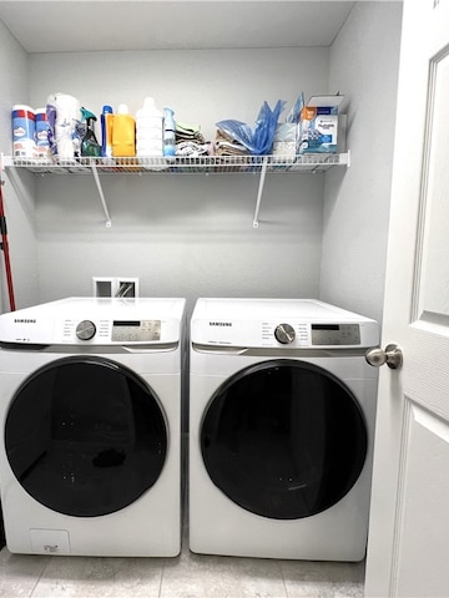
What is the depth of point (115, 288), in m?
1.871
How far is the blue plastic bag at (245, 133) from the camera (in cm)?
149.4
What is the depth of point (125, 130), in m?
1.494
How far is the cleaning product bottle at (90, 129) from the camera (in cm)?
153.8
